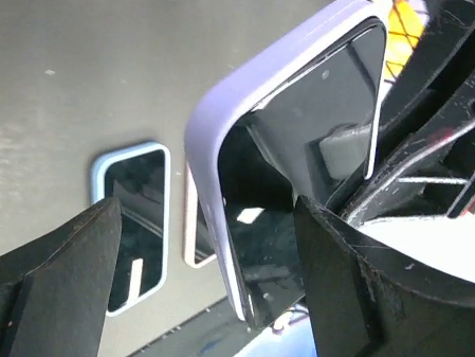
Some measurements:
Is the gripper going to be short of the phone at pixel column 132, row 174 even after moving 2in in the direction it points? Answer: yes
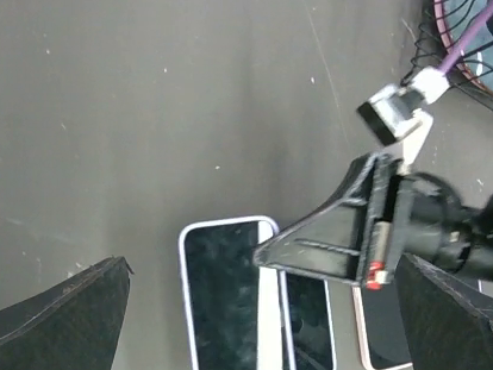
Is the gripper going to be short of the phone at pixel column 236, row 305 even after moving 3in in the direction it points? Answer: yes
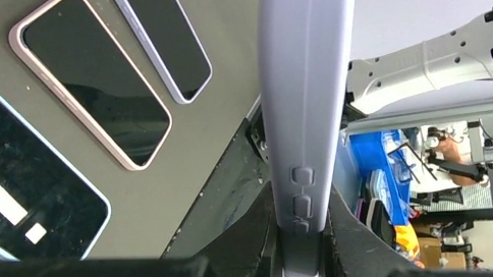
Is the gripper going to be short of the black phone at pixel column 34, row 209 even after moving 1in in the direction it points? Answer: yes
